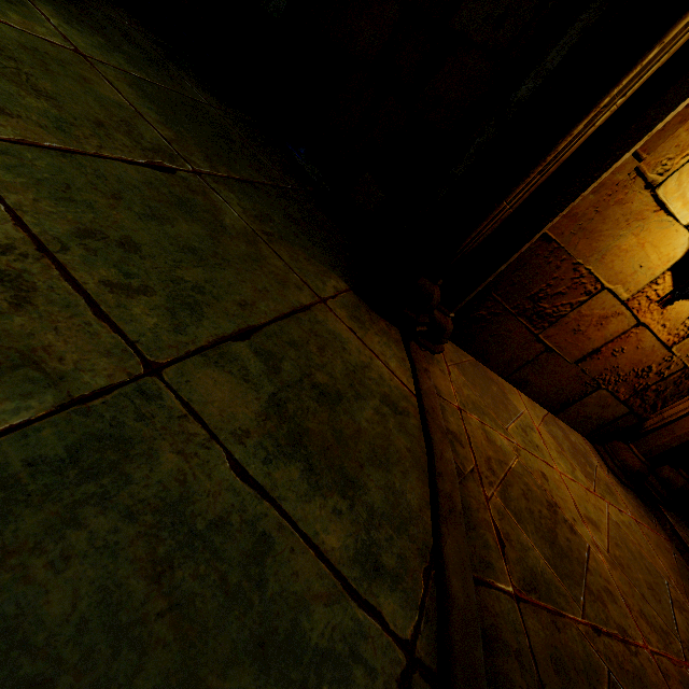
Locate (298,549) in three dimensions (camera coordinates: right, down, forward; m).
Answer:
(-0.13, 0.58, 0.98)

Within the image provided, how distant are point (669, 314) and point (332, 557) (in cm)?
349

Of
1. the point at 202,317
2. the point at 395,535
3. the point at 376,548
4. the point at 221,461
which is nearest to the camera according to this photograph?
the point at 221,461

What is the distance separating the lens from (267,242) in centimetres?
209

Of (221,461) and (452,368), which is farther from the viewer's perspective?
(452,368)

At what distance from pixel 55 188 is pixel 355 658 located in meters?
1.84

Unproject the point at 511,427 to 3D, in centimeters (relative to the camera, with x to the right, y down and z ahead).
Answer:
(133, 66, 274)

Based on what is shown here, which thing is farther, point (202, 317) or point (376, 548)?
point (202, 317)

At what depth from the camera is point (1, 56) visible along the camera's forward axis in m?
1.65

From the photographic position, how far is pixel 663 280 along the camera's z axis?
2746mm

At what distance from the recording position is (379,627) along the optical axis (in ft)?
3.20

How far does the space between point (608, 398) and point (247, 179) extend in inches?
157

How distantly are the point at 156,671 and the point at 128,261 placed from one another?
1.22 meters

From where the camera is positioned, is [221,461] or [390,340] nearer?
[221,461]

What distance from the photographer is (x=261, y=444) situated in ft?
3.71

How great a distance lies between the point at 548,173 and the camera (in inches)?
82.7

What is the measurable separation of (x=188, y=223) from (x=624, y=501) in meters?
4.34

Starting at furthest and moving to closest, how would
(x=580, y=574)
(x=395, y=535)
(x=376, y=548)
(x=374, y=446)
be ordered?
(x=580, y=574)
(x=374, y=446)
(x=395, y=535)
(x=376, y=548)

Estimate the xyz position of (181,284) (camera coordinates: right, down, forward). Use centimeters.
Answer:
(-66, -24, 139)

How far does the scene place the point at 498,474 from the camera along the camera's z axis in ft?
6.95

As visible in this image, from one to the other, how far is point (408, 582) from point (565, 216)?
260 centimetres

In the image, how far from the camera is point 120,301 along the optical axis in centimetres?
115

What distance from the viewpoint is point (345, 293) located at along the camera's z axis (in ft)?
7.54
